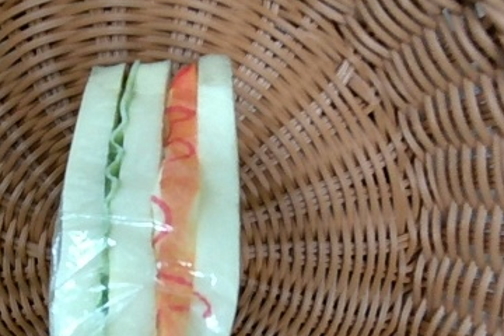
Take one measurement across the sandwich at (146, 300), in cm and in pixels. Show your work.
Physical size ≈ 4.8 cm
Edges: (51, 300), (237, 300)
Size in pixels = 237 − 51 = 186 px
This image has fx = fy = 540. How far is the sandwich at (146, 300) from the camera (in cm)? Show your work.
Depth = focal length × physical size ÷ size in pixels = 540 × 4.8 ÷ 186 = 13.9 cm
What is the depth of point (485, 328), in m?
0.20
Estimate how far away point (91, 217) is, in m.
0.15
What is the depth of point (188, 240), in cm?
14.4
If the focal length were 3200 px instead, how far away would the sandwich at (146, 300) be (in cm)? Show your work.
Depth = focal length × physical size ÷ size in pixels = 3200 × 4.8 ÷ 186 = 82.6 cm
